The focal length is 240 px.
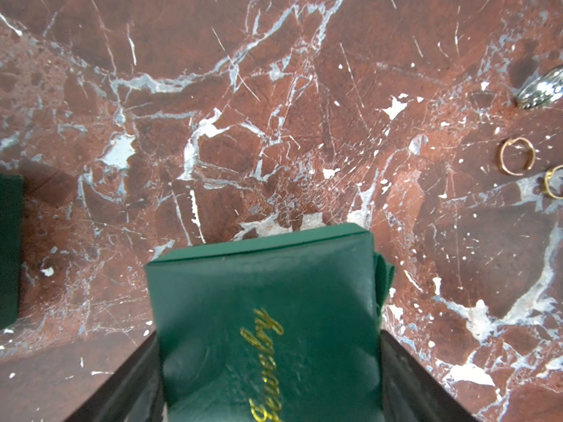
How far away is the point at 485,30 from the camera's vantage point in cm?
13.4

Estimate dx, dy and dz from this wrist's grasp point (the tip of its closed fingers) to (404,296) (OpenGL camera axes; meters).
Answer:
(0.075, 0.002, -0.048)

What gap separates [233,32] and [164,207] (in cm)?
9.9

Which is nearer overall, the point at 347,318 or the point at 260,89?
the point at 347,318

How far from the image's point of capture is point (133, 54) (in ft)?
0.42

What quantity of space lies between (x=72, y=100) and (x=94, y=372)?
0.15 metres

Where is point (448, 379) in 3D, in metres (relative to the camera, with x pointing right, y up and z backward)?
(0.103, -0.097, -0.148)

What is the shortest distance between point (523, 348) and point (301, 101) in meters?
0.19

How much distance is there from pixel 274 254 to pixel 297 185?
0.06 meters

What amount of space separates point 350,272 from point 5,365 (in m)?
0.21

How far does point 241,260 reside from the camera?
0.08 meters

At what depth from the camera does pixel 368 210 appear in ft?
0.46

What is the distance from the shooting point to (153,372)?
0.240ft

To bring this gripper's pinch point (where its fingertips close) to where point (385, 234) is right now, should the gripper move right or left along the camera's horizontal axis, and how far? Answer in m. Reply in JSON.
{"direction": "right", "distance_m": 0.062}

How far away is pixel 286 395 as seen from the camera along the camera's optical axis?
82mm

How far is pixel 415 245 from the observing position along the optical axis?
142 millimetres

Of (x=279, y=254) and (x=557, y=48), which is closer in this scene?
(x=279, y=254)

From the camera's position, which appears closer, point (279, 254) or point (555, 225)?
point (279, 254)

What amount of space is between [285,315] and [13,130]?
17.6 centimetres

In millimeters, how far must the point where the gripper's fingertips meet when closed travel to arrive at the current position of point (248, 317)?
23

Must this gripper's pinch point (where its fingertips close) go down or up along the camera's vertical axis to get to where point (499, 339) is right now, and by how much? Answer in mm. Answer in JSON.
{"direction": "down", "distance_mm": 24}

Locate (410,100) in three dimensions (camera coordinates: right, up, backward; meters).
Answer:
(0.073, 0.058, -0.135)

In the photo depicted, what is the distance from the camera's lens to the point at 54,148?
0.13m

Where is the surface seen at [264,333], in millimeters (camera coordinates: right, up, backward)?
(-6, -40, -82)

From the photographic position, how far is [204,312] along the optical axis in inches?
3.25
